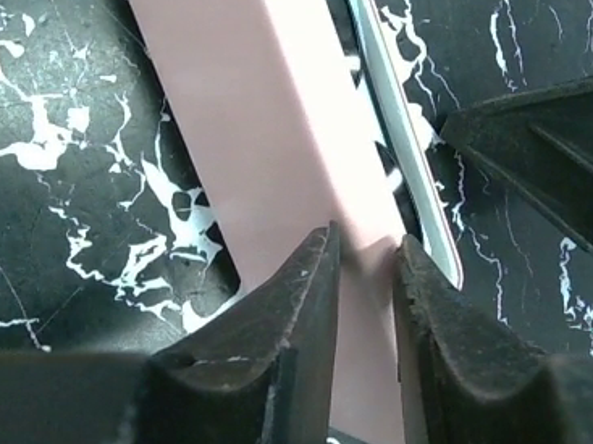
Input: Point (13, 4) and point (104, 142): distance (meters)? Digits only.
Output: 0.047
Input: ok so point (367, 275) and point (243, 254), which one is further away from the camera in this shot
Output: point (243, 254)
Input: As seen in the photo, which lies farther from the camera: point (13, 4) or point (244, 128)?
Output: point (13, 4)
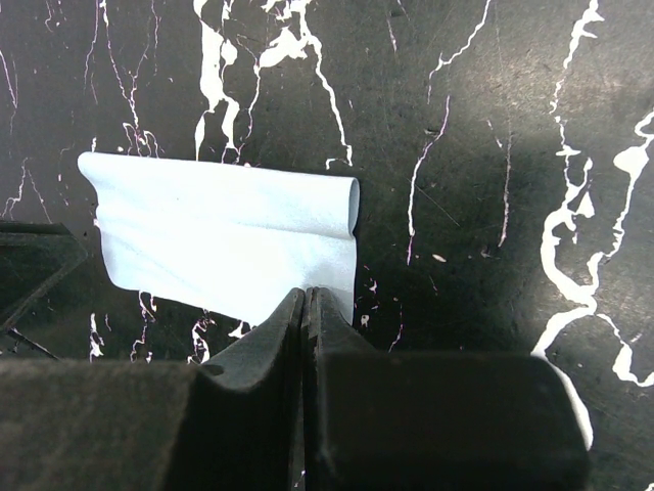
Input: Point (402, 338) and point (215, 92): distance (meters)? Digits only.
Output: 0.117
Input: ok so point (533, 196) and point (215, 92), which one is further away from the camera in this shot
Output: point (215, 92)
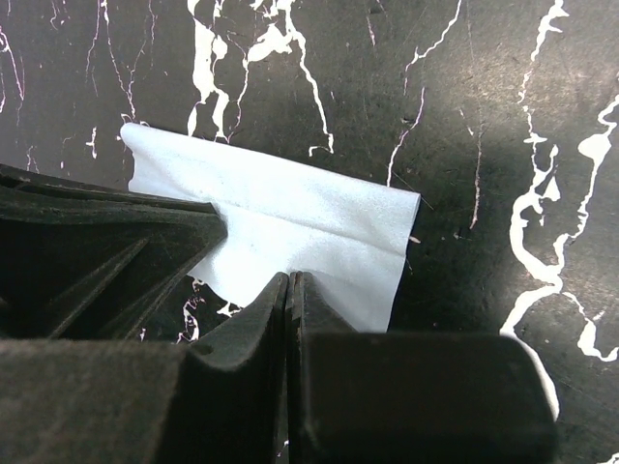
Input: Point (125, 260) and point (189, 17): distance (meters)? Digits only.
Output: 0.103
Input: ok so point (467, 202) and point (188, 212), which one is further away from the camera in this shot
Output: point (188, 212)
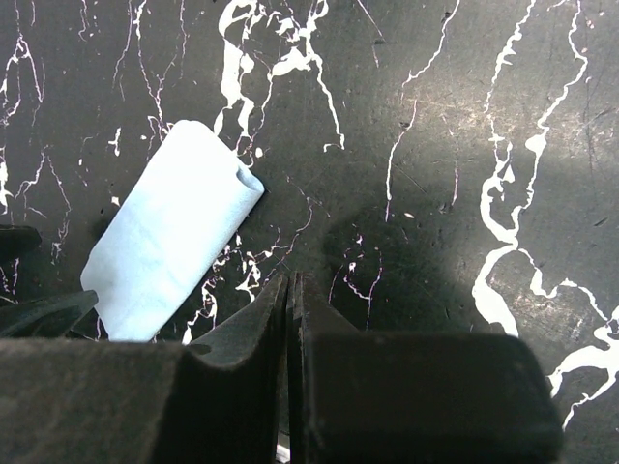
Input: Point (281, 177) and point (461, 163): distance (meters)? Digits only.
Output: 0.083
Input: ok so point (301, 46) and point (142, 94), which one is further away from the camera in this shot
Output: point (142, 94)
